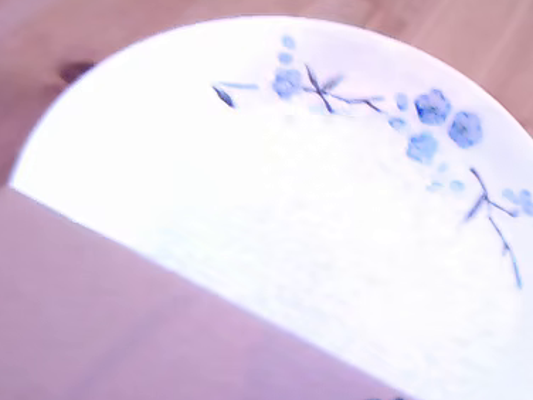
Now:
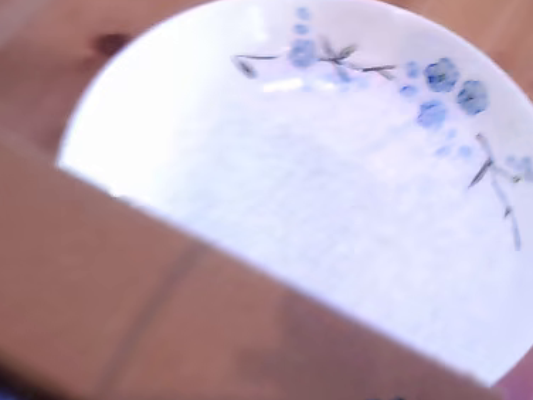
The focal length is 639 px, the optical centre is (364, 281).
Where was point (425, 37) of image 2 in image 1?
[417, 68]
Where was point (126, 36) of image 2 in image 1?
[93, 61]
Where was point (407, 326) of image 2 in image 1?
[402, 373]
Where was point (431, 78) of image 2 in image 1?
[422, 111]
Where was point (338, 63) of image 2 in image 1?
[323, 93]
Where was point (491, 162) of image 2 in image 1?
[486, 196]
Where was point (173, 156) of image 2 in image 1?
[142, 187]
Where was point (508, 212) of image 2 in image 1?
[506, 249]
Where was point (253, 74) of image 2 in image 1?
[230, 104]
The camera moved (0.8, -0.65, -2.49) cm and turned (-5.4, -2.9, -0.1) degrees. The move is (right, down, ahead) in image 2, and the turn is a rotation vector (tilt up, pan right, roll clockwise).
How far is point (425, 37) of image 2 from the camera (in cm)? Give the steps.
Same point in image 1: (417, 68)
Lens distortion: small
Corrected for the turn = (417, 68) rotated by (5.4, 2.9, 0.1) degrees = (453, -3)
Shift in y = -3 - 37 = -40 px
Pixels from centre = -3 - 281 = -284 px
Depth = (focal length * move down - pixels from centre * move ahead) / shift = (639 * (-0.65) - (-284) * (-2.49)) / (-40) = (-415.35 - 707.16) / (-40) = -1122.51 / (-40) = 28.1 cm
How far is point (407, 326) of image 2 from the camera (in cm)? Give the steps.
Same point in image 1: (402, 373)
Lens distortion: small
Corrected for the turn = (402, 373) rotated by (5.4, 2.9, 0.1) degrees = (434, 313)
Shift in x = 434 - 407 = 27 px
Pixels from centre = 434 - 364 = 70 px
Depth = (focal length * move right - pixels from centre * move ahead) / shift = (639 * 0.8 - 70 * (-2.49)) / 27 = (511.2 - (-174.3)) / 27 = 685.5 / 27 = 25.4 cm
